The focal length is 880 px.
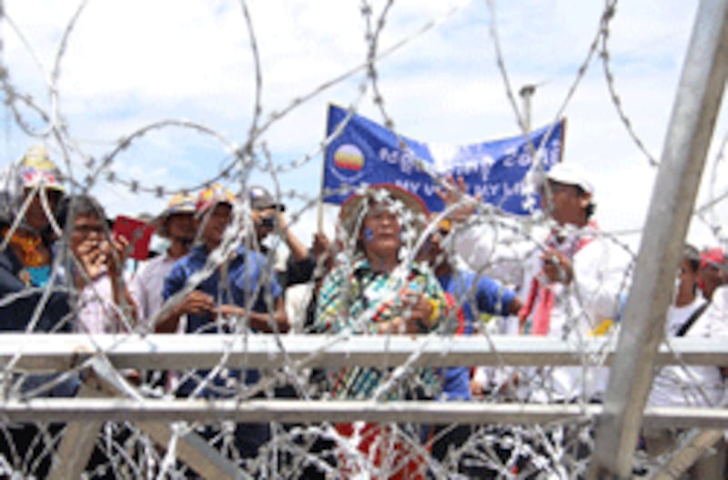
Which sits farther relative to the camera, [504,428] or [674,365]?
[504,428]

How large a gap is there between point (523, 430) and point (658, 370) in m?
0.75

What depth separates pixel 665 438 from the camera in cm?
335

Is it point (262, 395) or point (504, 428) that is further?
point (262, 395)

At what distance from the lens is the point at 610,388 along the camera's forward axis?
5.93 feet

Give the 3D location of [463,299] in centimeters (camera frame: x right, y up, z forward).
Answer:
(23, -14, 201)

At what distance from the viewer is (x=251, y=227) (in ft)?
6.57

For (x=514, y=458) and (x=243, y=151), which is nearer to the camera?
(x=243, y=151)

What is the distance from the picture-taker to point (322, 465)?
2.42 m

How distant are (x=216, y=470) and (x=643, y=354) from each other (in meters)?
1.06

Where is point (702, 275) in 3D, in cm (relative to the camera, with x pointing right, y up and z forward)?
(177, -18, 458)

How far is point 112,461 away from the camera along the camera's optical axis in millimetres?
2547

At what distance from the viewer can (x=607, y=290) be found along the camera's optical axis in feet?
12.5

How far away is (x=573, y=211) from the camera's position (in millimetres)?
4137

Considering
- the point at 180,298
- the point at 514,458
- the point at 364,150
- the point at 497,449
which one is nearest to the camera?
the point at 180,298

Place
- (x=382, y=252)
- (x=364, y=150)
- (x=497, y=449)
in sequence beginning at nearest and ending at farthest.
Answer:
(x=382, y=252)
(x=497, y=449)
(x=364, y=150)

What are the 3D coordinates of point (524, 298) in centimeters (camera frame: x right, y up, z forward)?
(82, -30, 449)

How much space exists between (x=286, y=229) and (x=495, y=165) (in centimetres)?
601

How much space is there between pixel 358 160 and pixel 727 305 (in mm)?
3780

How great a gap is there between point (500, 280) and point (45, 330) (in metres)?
2.24

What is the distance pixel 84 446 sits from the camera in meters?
2.18

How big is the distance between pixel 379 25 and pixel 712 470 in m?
3.05

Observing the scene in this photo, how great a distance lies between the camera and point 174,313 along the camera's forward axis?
3.75m
